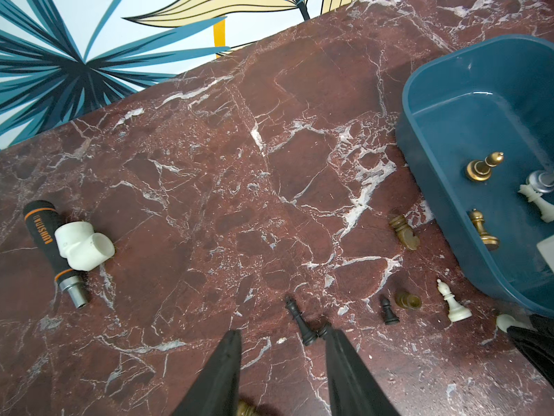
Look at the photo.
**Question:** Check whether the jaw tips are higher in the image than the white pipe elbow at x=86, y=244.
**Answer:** no

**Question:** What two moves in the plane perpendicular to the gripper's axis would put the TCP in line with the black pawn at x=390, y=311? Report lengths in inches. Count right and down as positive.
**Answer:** (4.4, 4.4)

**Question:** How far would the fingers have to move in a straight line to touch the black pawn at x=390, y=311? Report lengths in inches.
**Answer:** 7.5

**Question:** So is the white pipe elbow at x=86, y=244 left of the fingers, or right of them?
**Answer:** left

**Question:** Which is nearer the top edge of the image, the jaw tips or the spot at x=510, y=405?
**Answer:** the jaw tips

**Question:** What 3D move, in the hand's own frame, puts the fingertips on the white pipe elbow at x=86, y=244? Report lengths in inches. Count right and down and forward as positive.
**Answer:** (-9.3, 3.1, 6.7)

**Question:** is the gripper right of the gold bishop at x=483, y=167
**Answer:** no

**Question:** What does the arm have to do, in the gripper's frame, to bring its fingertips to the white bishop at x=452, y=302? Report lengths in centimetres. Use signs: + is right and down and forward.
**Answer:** (17.1, 9.8, 10.5)

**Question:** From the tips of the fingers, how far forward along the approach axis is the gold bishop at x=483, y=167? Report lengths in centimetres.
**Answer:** 18.6

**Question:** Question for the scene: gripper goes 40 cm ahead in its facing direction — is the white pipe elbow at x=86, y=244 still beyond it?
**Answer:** no

